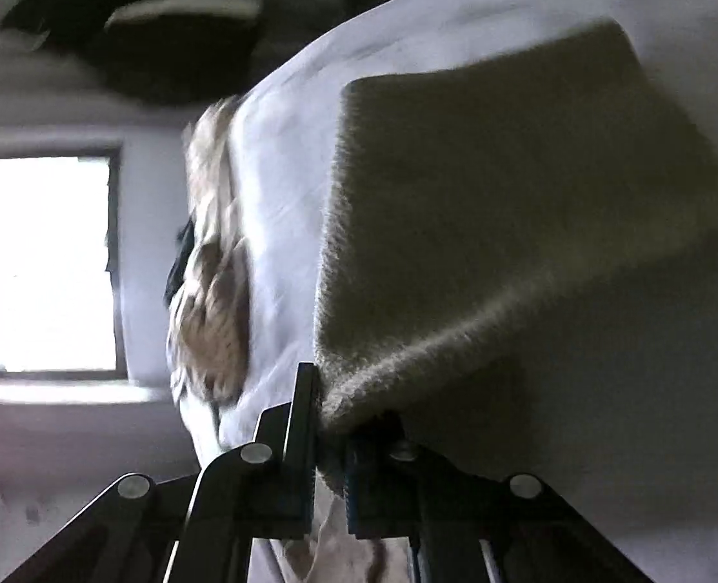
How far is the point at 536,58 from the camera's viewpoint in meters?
0.109

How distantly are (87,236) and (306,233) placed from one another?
195.4 cm

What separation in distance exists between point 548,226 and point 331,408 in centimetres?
8.0

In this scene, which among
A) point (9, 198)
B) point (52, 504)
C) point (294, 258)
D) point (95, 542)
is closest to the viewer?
point (95, 542)

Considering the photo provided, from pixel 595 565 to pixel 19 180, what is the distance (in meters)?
2.322

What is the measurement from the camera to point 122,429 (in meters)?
1.851

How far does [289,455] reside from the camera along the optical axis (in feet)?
0.240

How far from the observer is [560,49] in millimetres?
103

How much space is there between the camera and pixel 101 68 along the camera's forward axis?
118.3 centimetres

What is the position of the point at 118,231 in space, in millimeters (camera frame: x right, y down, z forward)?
(-1180, -292, 1695)

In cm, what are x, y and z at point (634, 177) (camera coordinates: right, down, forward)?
(8.3, -3.2, 9.4)

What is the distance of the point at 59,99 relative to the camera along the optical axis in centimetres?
120.0

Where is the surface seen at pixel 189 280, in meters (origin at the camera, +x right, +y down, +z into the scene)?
(-0.312, -0.018, 0.694)

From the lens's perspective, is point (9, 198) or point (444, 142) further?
point (9, 198)

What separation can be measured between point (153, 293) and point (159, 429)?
0.785 metres

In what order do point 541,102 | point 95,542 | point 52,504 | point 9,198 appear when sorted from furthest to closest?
point 52,504
point 9,198
point 541,102
point 95,542

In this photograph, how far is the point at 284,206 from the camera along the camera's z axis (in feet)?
1.144

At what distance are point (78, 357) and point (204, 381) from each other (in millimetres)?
1766

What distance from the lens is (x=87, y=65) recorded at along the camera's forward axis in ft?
3.887

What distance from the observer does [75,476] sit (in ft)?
5.977

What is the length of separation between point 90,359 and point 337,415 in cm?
241.6

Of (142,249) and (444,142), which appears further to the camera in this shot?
(142,249)
